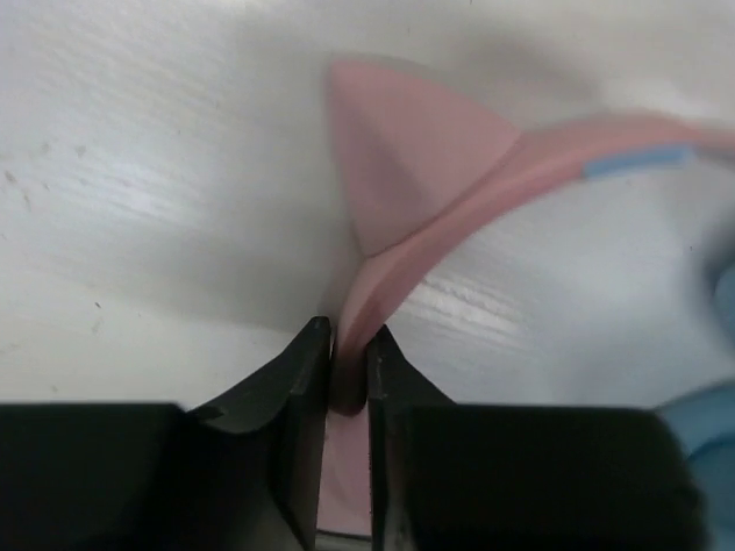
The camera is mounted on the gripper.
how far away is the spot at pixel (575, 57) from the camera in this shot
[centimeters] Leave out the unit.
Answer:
11.9
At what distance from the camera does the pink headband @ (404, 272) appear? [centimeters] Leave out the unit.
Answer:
12.3
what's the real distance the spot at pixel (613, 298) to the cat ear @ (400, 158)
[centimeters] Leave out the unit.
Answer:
9.5
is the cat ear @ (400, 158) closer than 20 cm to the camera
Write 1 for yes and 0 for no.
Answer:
1
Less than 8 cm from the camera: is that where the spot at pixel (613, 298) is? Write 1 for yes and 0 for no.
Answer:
0
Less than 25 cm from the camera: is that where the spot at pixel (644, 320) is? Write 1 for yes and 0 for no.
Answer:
1
